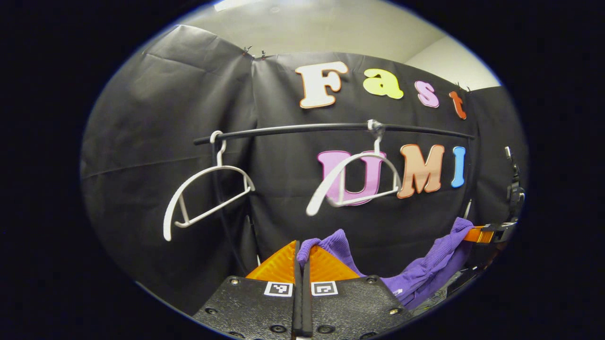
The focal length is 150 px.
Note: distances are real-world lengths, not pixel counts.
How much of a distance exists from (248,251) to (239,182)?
1.296 feet

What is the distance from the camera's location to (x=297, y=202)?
677mm

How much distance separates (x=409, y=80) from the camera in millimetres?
539

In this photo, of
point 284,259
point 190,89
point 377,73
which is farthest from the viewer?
point 377,73

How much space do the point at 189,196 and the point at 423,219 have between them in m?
1.06

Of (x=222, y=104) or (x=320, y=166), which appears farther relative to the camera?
(x=320, y=166)

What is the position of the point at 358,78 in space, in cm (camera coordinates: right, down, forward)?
(28.7, -55.4, 58.9)

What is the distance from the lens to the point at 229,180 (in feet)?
1.78

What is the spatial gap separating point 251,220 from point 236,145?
1.349 feet

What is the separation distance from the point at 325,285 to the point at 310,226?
0.66m

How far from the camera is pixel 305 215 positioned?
2.227 ft

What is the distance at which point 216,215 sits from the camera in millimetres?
474

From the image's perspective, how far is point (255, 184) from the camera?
66.7 cm

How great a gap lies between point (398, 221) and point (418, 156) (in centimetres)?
38.6

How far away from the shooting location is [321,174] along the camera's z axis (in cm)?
66.8

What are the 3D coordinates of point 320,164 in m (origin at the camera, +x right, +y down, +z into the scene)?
(0.079, -0.047, 0.664)

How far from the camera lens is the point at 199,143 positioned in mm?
304

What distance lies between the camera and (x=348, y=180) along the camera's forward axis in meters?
0.66

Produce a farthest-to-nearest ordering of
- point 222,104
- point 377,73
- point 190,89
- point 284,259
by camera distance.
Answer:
point 377,73 > point 222,104 > point 190,89 > point 284,259

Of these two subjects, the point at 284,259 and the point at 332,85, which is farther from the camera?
the point at 332,85

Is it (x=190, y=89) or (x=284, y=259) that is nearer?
(x=284, y=259)

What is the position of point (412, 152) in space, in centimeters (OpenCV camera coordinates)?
(51.4, -11.2, 56.5)

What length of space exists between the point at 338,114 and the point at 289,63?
1.522 ft
